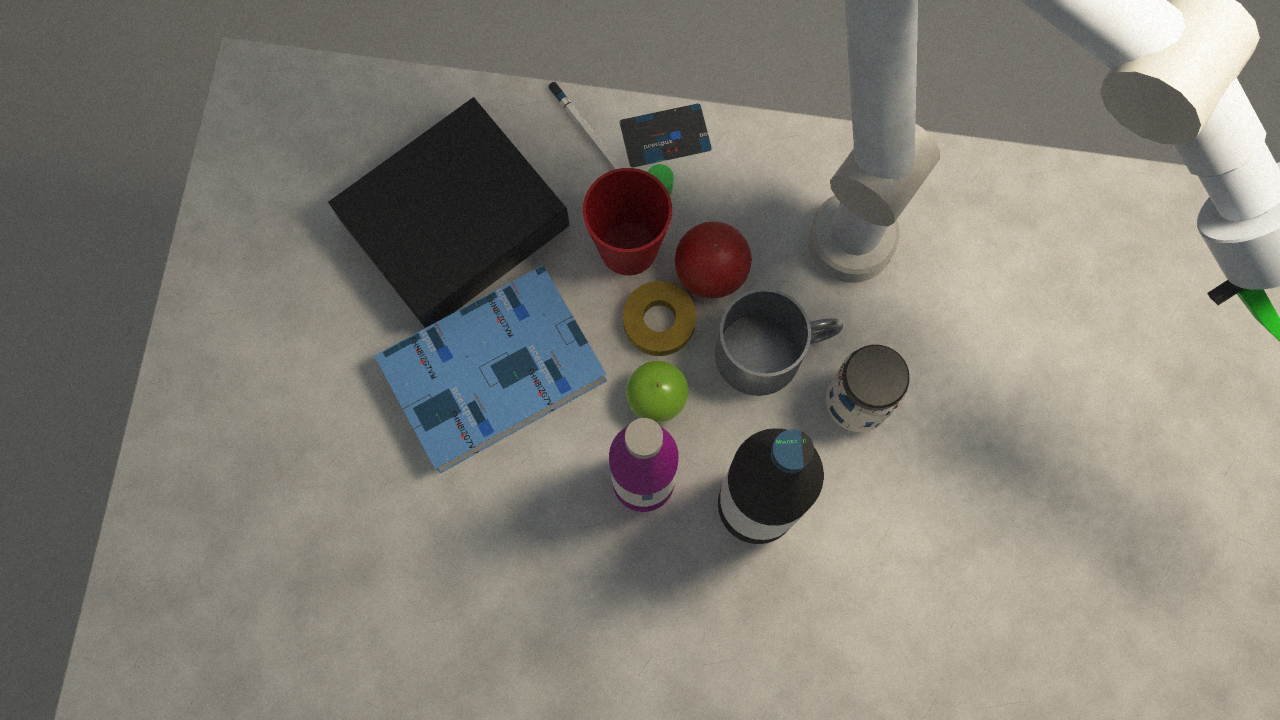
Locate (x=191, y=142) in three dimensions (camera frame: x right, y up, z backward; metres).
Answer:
(-0.732, 0.355, -2.114)

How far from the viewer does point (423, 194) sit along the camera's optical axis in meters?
1.260

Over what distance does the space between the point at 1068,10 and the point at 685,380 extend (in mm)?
552

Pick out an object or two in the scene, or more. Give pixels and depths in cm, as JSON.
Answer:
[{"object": "cup", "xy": [627, 218], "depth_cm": 129.4}, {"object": "bottle", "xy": [643, 465], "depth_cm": 105.9}]

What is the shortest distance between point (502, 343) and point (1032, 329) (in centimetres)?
52.1

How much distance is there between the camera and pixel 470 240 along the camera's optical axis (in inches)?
49.15

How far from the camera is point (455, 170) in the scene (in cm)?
126.6

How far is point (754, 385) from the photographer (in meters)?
1.222

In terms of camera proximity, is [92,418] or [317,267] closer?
[317,267]

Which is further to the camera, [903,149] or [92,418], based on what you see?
[92,418]

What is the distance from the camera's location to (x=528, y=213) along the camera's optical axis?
4.117 ft

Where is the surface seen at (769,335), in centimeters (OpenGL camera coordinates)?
(12.7, 2.4, -127.4)

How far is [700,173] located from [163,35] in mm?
1251

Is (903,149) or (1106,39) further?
(903,149)

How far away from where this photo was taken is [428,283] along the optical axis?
1.238 m

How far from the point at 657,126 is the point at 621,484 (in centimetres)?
41.2

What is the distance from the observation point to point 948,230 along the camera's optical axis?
1.304 m

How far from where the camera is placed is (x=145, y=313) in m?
2.044
